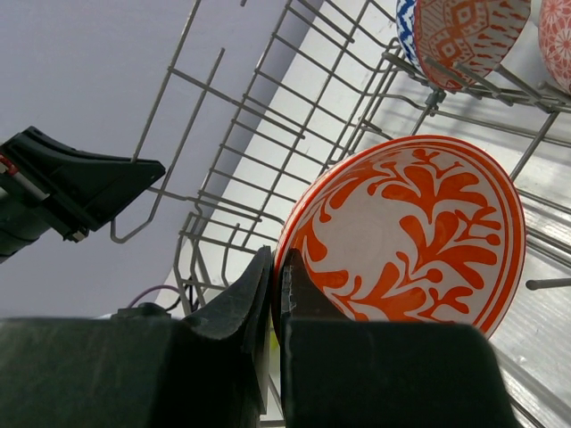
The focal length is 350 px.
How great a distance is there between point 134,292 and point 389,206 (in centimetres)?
81.1

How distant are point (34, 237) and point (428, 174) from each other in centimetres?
34.4

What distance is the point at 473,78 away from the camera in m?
0.255

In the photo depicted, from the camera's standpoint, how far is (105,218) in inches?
13.05

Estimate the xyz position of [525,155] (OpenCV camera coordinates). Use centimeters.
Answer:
(16.4, -4.0, 24.4)

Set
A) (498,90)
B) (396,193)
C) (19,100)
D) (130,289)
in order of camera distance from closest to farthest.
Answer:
(396,193)
(498,90)
(19,100)
(130,289)

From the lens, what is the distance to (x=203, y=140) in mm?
739

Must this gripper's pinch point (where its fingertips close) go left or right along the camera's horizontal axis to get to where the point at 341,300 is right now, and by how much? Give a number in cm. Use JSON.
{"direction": "right", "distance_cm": 2.9}

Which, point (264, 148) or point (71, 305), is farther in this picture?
point (71, 305)

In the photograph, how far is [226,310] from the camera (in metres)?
0.081

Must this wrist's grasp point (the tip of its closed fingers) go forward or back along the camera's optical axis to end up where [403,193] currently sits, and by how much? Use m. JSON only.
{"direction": "forward", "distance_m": 0.020}

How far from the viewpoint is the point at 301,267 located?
4.65 inches

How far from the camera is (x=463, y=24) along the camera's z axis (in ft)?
0.877

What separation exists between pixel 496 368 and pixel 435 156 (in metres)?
0.139

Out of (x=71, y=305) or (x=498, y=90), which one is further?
(x=71, y=305)

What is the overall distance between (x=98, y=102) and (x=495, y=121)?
25.20 inches

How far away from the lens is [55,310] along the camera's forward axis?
2.561 feet

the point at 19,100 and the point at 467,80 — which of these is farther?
the point at 19,100

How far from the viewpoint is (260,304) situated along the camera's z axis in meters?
0.087

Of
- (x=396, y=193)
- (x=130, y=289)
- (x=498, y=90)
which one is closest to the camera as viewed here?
(x=396, y=193)

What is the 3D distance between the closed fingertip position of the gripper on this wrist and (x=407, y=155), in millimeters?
73

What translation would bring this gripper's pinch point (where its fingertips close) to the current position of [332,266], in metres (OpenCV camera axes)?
(0.025, 0.008, 0.021)

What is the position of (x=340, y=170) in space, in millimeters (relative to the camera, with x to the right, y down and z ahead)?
(19, -17, 140)

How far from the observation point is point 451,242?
176 mm

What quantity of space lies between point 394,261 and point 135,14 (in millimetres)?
646

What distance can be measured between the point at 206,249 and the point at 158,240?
13.4 cm

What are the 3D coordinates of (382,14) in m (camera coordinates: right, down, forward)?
(0.128, -0.281, 0.495)
